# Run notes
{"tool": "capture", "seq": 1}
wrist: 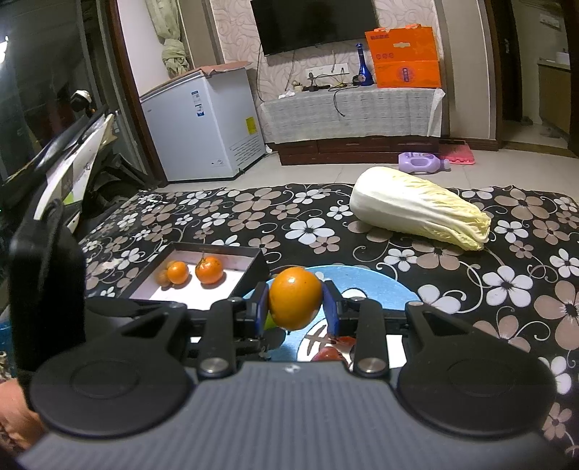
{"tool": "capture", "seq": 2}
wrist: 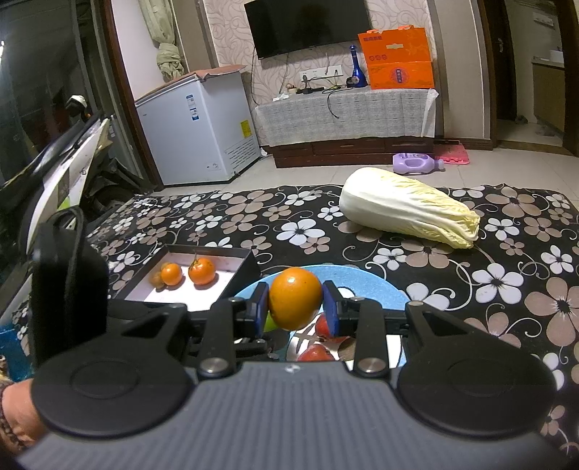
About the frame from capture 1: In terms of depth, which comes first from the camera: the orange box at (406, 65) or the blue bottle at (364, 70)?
orange box
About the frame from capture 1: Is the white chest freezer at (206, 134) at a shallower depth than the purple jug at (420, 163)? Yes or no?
No.
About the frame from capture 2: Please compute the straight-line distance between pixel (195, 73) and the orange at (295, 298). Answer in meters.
1.91
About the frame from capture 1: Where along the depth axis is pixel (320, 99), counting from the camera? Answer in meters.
1.61
